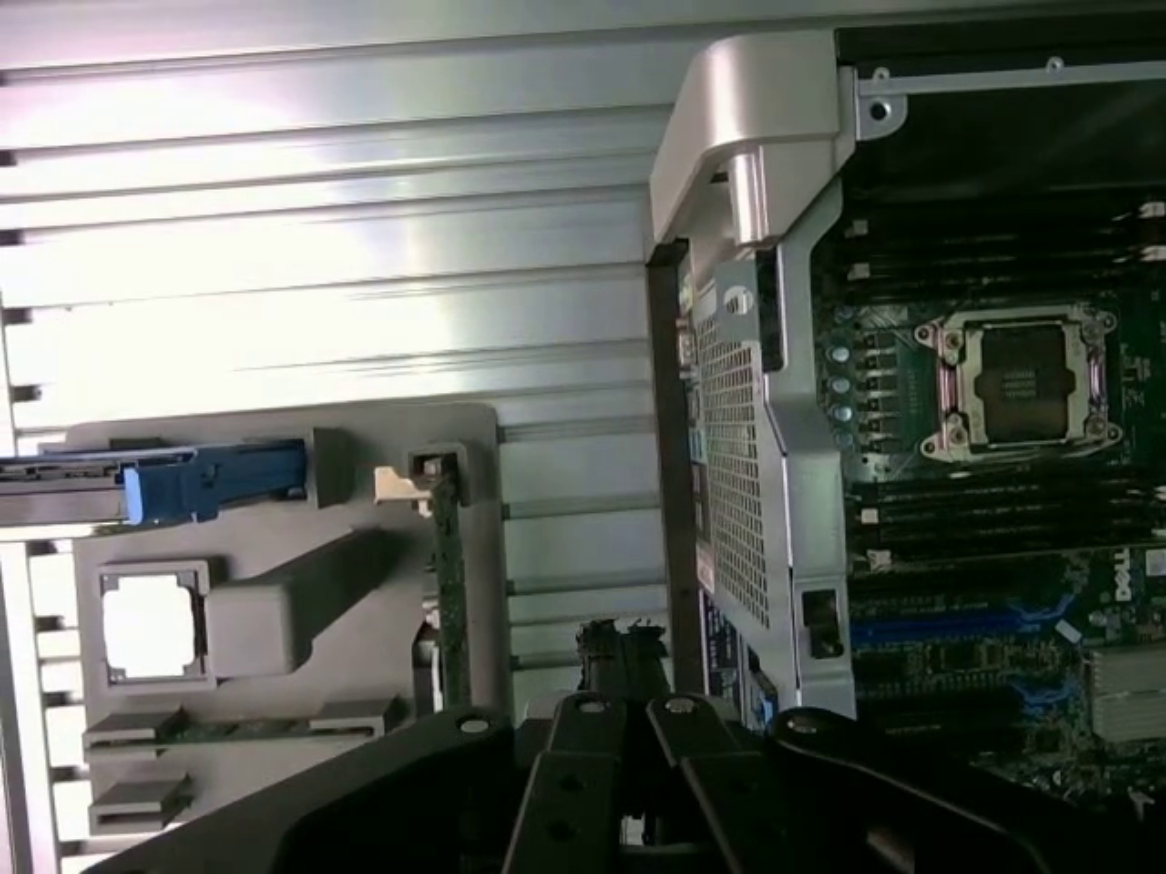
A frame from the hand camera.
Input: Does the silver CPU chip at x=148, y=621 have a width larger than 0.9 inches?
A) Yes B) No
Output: A) Yes
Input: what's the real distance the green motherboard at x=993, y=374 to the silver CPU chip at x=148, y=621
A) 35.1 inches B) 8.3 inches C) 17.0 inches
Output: C) 17.0 inches
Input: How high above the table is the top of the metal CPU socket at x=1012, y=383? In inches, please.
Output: 0.7 inches.
